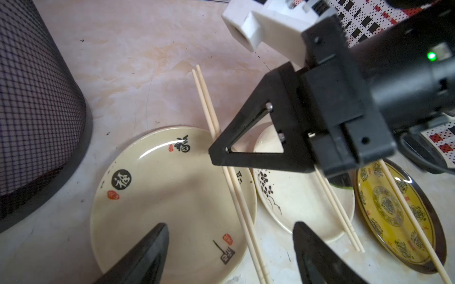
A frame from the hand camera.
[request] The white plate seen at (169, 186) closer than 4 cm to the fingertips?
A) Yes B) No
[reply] B)
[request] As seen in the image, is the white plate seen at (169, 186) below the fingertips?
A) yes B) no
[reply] B)
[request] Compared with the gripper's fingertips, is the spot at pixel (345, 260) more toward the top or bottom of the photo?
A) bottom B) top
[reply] A)
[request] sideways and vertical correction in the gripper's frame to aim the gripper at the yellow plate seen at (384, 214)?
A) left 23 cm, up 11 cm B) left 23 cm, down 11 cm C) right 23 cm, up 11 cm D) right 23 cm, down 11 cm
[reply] D)
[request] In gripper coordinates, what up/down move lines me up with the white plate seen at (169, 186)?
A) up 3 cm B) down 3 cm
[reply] B)
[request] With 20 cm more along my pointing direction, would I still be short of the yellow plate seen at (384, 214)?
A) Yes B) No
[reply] B)
